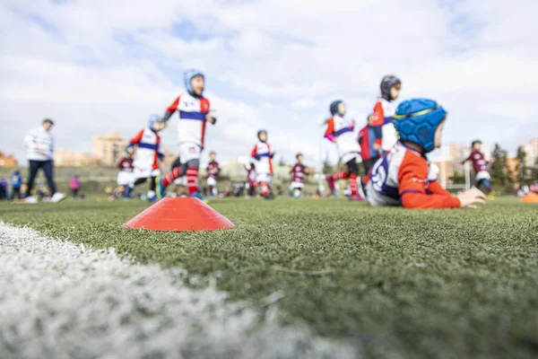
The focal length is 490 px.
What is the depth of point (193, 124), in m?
4.528
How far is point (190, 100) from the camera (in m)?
4.525
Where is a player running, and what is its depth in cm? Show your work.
Pixel: (188, 133)
Edges: (188, 194), (197, 70)
Size in the image = √((197 − 188)² + (194 − 70)²) = 124 px
Real size ≈ 115.7 cm
Distance from the camera = focal length × real size / size in the image = 490 × 115.7 / 124 = 457.2 cm
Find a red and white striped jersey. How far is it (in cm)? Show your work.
Pixel: (190, 118)
Edges: (186, 93), (195, 144)
Size in the image = √((195 − 186)² + (144 − 93)²) = 52 px
Real size ≈ 47.1 cm
Distance from the camera = focal length × real size / size in the image = 490 × 47.1 / 52 = 443.8 cm
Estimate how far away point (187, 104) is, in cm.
450.7
